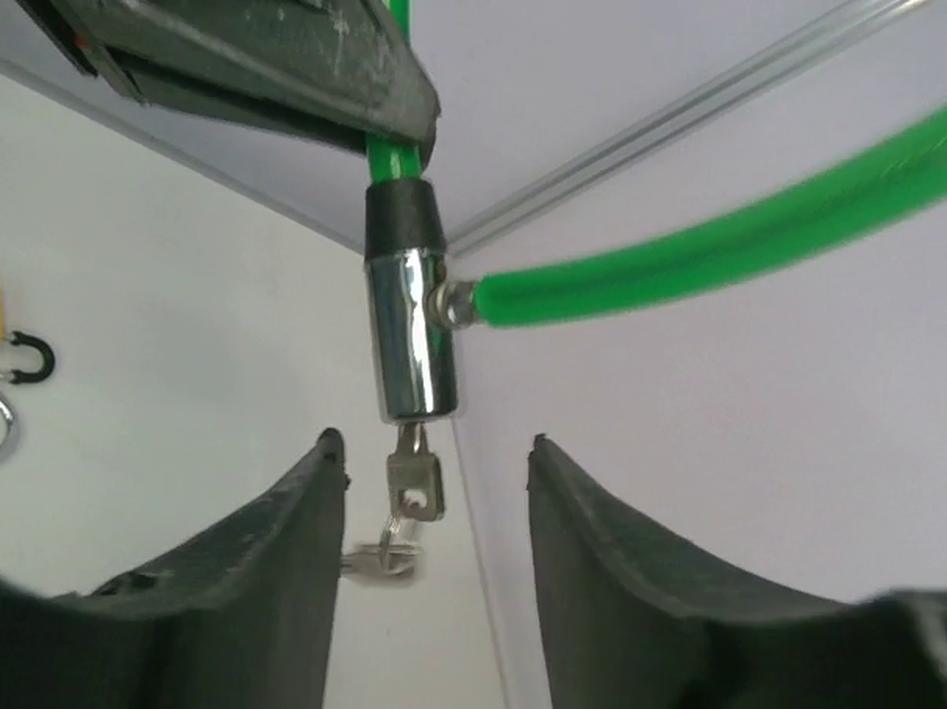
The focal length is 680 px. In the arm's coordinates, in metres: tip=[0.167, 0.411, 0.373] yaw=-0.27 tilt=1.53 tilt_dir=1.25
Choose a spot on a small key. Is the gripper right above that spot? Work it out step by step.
Small key: at (413, 469)
Spot straight below the gripper: (415, 457)
Error right in the image ≈ 0.001 m
Error up in the image ≈ -0.002 m
Image right, in the arm's axes = (cos(yaw), sin(yaw)) = (cos(-0.27), sin(-0.27)) = (0.964, -0.267)
Image up, in the arm's axes = (-sin(yaw), cos(yaw)) = (0.267, 0.964)
Move = error right · image right + error up · image up = 0.001 · (0.964, -0.267) + (-0.002) · (0.267, 0.964) = (0.000, -0.002) m
New position = tip + move = (0.167, 0.411) + (0.000, -0.002) = (0.167, 0.409) m
Length of the move = √(0.000² + (-0.002)²) = 0.002 m
Lined up (within 0.02 m)? 0.002 < 0.02, so yes
